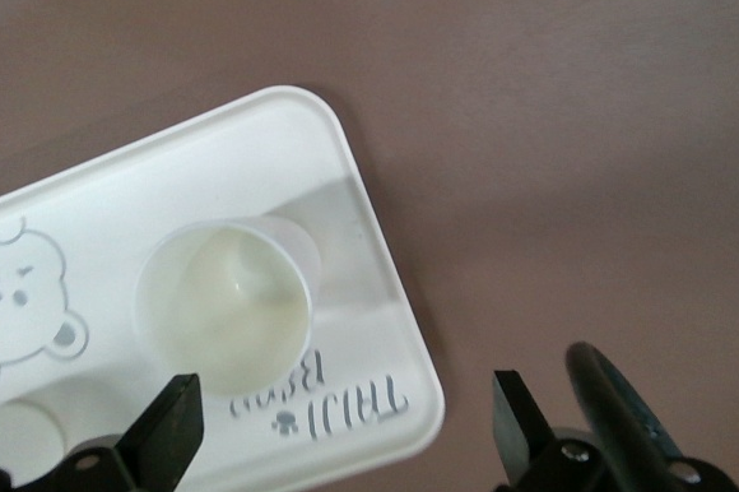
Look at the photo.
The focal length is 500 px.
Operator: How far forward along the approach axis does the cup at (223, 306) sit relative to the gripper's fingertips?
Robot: roughly 4.9 in
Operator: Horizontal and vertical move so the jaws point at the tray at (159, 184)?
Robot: left 4.5 in; up 2.1 in
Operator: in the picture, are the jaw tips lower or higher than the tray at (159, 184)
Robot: lower
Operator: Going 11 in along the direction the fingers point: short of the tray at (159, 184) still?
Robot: no
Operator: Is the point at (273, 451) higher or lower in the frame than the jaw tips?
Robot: lower
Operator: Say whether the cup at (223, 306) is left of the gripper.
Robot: yes
